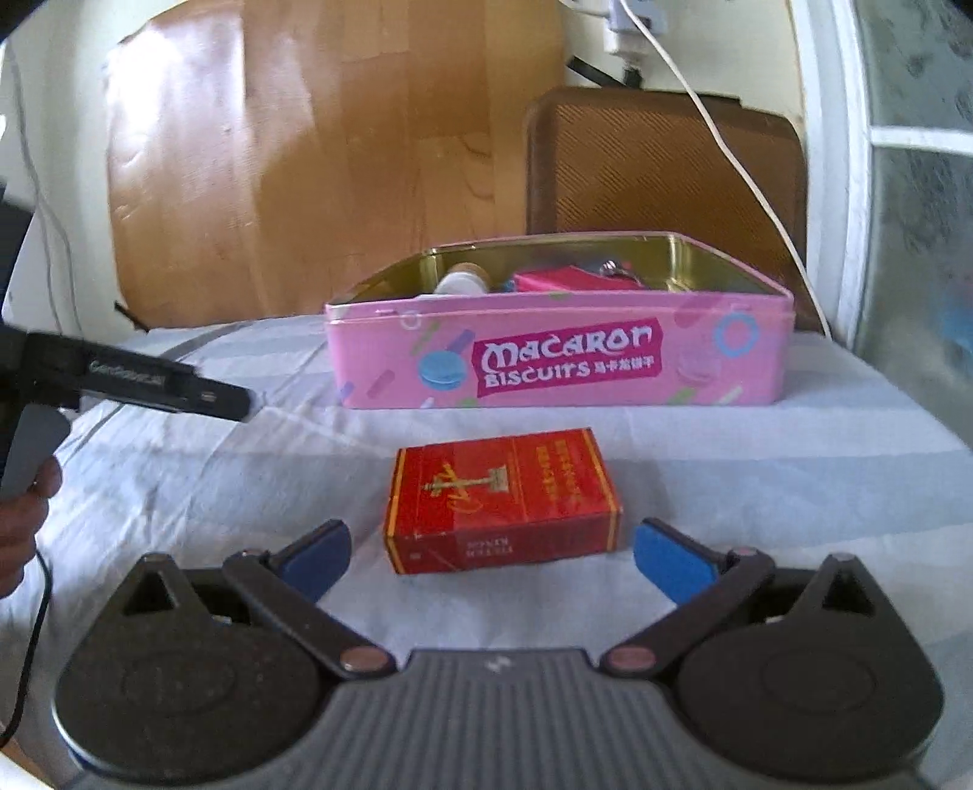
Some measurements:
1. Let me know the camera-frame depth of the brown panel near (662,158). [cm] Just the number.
44.3
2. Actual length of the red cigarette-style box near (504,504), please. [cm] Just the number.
8.6
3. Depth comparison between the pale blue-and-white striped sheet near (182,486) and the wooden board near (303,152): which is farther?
wooden board
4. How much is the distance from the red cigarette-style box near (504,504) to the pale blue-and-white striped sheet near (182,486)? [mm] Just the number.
204
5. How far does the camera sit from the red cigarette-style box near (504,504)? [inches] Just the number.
6.5
